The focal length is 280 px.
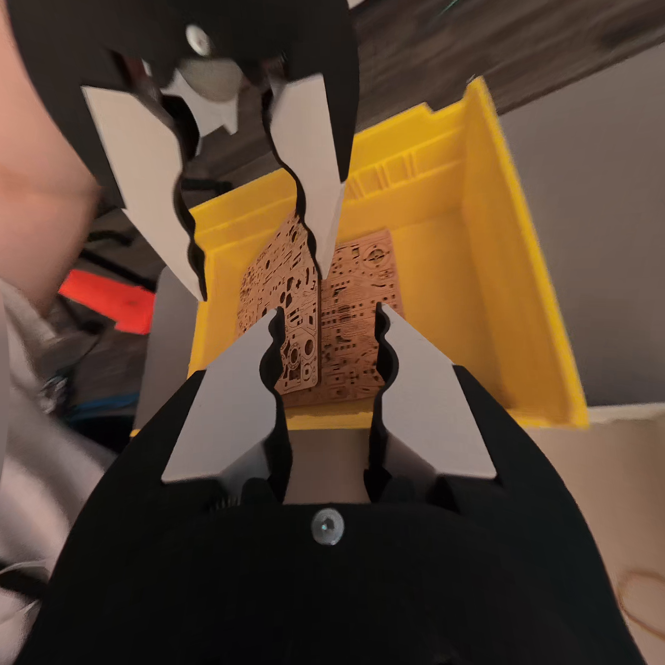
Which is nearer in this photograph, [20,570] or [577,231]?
[577,231]

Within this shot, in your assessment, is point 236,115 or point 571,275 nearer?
point 571,275

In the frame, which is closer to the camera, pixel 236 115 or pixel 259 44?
pixel 259 44

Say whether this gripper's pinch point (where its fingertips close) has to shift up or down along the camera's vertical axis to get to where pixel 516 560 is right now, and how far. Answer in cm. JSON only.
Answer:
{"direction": "down", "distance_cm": 5.1}

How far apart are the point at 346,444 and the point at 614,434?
0.183 meters

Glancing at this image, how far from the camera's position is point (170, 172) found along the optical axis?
0.110 meters

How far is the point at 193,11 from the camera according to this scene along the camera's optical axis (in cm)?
8.0

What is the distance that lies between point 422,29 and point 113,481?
223.0cm

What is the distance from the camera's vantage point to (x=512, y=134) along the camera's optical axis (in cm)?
27.0

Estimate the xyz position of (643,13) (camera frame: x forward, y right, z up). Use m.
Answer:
(1.023, 1.139, 1.169)

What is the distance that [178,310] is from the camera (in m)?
0.403

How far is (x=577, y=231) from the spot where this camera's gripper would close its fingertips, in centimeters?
21.7

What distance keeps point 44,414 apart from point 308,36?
0.462 m

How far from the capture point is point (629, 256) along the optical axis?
20.2cm

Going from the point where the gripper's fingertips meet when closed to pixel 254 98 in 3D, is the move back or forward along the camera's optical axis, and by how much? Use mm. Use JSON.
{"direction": "forward", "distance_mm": 1820}

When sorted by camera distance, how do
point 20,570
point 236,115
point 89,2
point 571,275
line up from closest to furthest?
point 89,2
point 571,275
point 20,570
point 236,115

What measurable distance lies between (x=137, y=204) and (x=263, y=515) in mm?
127

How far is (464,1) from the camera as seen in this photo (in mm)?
1415

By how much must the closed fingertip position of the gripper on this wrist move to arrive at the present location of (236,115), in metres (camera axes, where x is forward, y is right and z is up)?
(1.816, -0.677, 1.518)

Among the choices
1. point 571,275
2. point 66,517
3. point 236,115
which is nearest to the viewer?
point 571,275

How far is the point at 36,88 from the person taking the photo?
0.283ft

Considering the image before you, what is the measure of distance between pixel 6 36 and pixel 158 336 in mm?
309

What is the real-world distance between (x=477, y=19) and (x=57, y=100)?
2.054 metres

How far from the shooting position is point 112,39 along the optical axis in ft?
0.265

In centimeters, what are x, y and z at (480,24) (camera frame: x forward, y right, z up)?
(132.2, 70.2, 146.0)

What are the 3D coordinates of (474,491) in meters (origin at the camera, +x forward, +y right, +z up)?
(0.059, 0.030, -0.034)

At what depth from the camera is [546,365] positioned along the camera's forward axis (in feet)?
0.425
